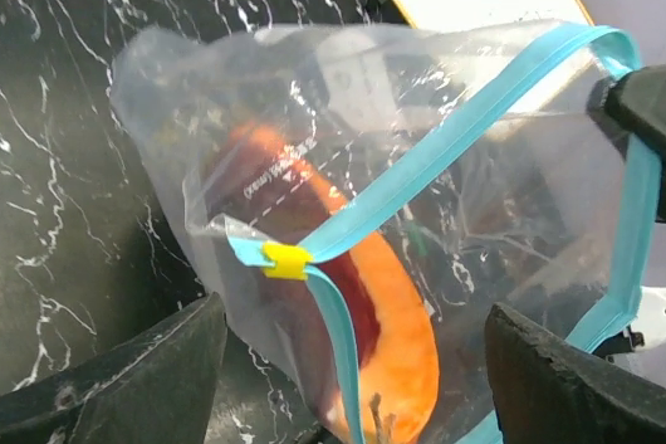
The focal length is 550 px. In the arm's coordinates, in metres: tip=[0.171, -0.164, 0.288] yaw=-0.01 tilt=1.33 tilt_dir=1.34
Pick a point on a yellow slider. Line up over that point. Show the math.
Yellow slider: at (285, 259)
Where the gripper would land: (70, 381)
Error right in the picture ≈ -0.010 m, ignoring height (the point only appears right of the landing spot because of the viewpoint)
Error up in the picture ≈ 0.015 m
Picture right, in the arm's axes = (cos(yaw), sin(yaw)) = (cos(-0.01), sin(-0.01)) = (1.000, -0.010)
Picture up, in the arm's axes = (-sin(yaw), cos(yaw)) = (0.010, 1.000)
Move = error right × picture right + error up × picture up = -0.010 × (1.000, -0.010) + 0.015 × (0.010, 1.000) = (-0.010, 0.015) m
New position = tip + move = (0.171, -0.164) + (-0.010, 0.015) = (0.161, -0.149) m
Distance to move = √((-0.010)² + 0.015²) = 0.018 m
Lined up already (within 0.02 m)? 0.018 < 0.02, so yes
